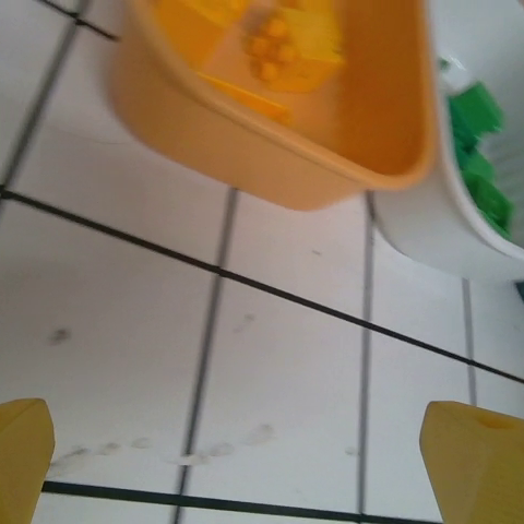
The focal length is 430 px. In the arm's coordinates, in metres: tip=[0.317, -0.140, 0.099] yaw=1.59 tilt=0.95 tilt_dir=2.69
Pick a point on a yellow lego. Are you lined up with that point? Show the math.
Yellow lego: at (194, 24)
Spot straight below the gripper: (110, 420)
Error right in the image ≈ 0.011 m
Error up in the image ≈ 0.174 m
Image right, in the arm's axes = (cos(yaw), sin(yaw)) = (cos(1.59), sin(1.59)) = (-0.019, 1.000)
Image up, in the arm's axes = (-sin(yaw), cos(yaw)) = (-1.000, -0.019)
Move = error right · image right + error up · image up = 0.011 · (-0.019, 1.000) + 0.174 · (-1.000, -0.019) = (-0.174, 0.008) m
New position = tip + move = (0.317, -0.140) + (-0.174, 0.008) = (0.143, -0.132) m
Length of the move = √((-0.174)² + 0.008²) = 0.174 m
Lined up (within 0.02 m)? 0.174 ≥ 0.02, so no
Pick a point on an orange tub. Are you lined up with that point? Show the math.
Orange tub: at (361, 133)
Spot straight below the gripper: (110, 420)
Error right in the image ≈ 0.127 m
Error up in the image ≈ 0.163 m
Image right, in the arm's axes = (cos(yaw), sin(yaw)) = (cos(1.59), sin(1.59)) = (-0.019, 1.000)
Image up, in the arm's axes = (-sin(yaw), cos(yaw)) = (-1.000, -0.019)
Move = error right · image right + error up · image up = 0.127 · (-0.019, 1.000) + 0.163 · (-1.000, -0.019) = (-0.165, 0.124) m
New position = tip + move = (0.317, -0.140) + (-0.165, 0.124) = (0.152, -0.016) m
Length of the move = √((-0.165)² + 0.124²) = 0.206 m
Lined up (within 0.02 m)? 0.206 ≥ 0.02, so no
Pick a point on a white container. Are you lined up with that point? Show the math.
White container: at (432, 223)
Spot straight below the gripper: (110, 420)
Error right in the image ≈ 0.161 m
Error up in the image ≈ 0.106 m
Image right, in the arm's axes = (cos(yaw), sin(yaw)) = (cos(1.59), sin(1.59)) = (-0.019, 1.000)
Image up, in the arm's axes = (-sin(yaw), cos(yaw)) = (-1.000, -0.019)
Move = error right · image right + error up · image up = 0.161 · (-0.019, 1.000) + 0.106 · (-1.000, -0.019) = (-0.109, 0.159) m
New position = tip + move = (0.317, -0.140) + (-0.109, 0.159) = (0.208, 0.019) m
Length of the move = √((-0.109)² + 0.159²) = 0.193 m
Lined up (within 0.02 m)? 0.193 ≥ 0.02, so no
